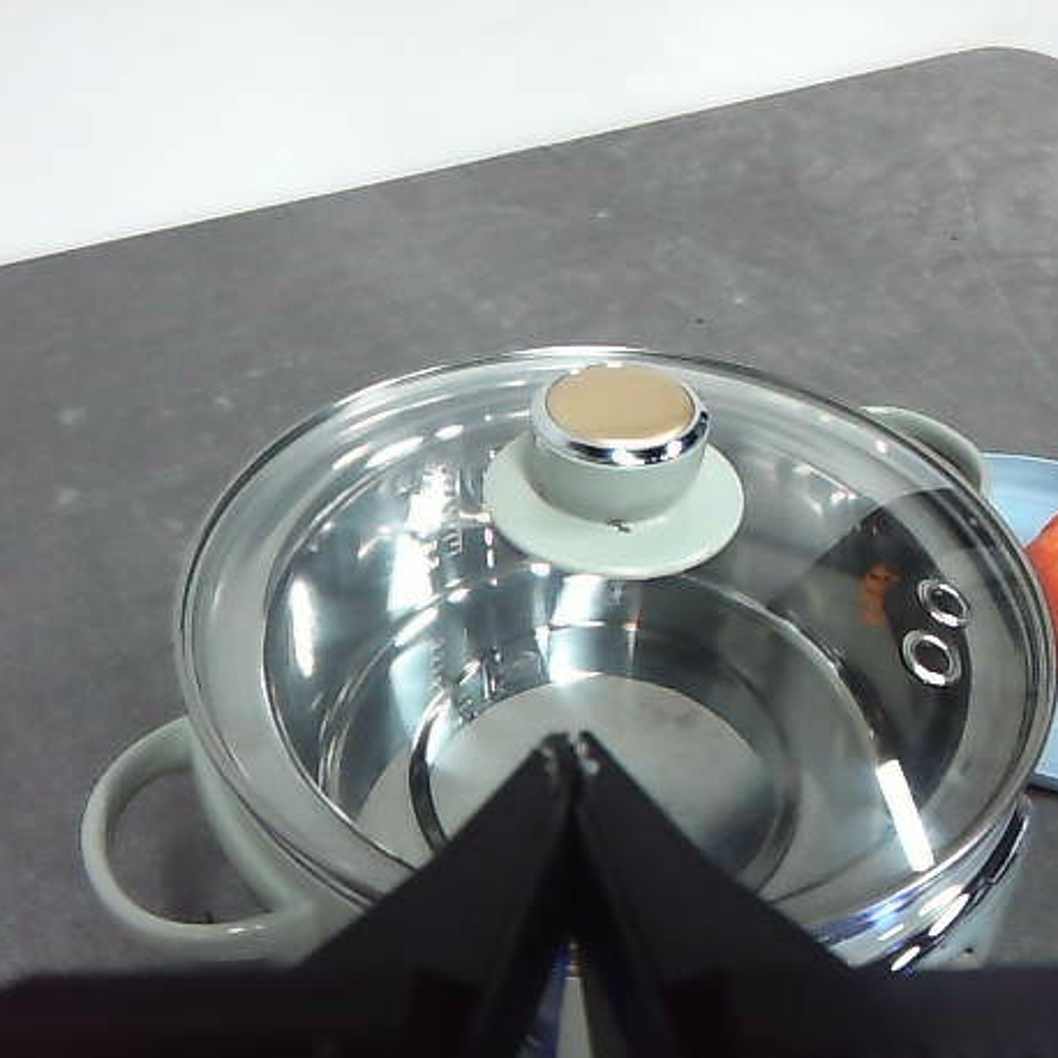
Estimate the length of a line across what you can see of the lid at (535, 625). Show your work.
Physical span: about 23.7 cm
Opposite edges: (181, 604), (1052, 657)
Span in the image = sqrt((1052 - 181)^2 + (657 - 604)^2) = 873 px
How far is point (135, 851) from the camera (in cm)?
39.2
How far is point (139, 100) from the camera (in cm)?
69.5
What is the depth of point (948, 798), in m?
0.252
